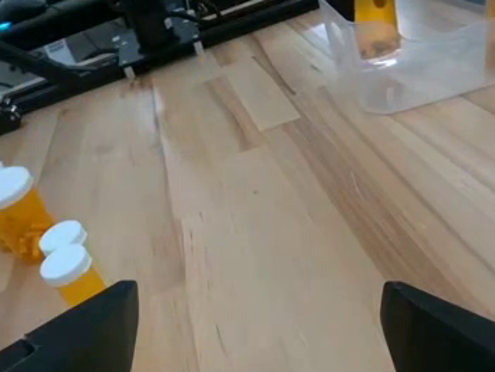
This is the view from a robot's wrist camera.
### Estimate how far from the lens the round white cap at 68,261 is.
243 mm from the camera.

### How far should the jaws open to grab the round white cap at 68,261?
Best guess: 26 mm.

